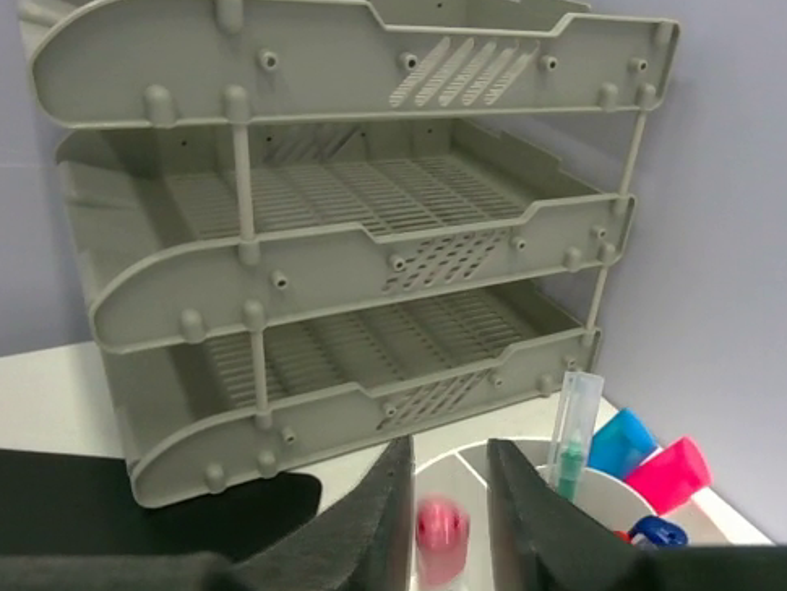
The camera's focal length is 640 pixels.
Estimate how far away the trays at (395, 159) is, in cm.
36.8
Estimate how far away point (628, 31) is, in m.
0.34
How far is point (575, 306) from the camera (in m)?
0.49
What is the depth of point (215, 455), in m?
0.35
